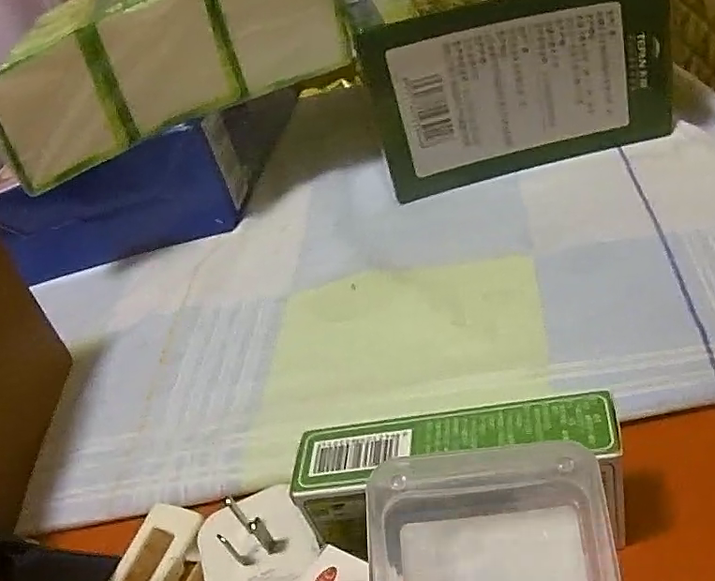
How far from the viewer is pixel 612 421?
0.720ft

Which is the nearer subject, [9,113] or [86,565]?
[86,565]

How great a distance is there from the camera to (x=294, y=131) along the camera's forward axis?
631 mm

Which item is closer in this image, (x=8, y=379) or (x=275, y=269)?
(x=8, y=379)

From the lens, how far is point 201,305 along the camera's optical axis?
0.449m

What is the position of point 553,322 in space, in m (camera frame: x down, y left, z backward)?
(0.015, -0.097, -0.342)

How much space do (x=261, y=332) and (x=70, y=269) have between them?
24.0 centimetres

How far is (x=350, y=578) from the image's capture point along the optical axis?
0.720ft

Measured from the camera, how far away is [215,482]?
32.3cm

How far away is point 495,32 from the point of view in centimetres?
41.0

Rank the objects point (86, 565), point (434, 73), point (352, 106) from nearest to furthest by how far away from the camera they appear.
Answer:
1. point (86, 565)
2. point (434, 73)
3. point (352, 106)

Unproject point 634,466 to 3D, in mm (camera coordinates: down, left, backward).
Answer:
(70, -113, -264)

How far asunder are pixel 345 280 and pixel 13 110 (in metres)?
0.261

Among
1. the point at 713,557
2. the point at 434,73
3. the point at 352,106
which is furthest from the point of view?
the point at 352,106

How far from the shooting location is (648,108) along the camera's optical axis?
0.448m

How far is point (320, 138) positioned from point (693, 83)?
30.7 centimetres

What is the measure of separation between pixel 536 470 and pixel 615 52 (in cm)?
36.9

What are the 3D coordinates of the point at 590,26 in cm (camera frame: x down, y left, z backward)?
(-17.5, -13.8, -41.1)

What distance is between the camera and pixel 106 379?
42.3 cm

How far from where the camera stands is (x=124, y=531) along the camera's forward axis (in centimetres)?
32.3

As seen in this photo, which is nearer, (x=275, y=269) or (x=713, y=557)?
(x=713, y=557)

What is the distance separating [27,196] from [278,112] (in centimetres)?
23.7

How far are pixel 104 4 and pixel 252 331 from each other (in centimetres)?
27.9
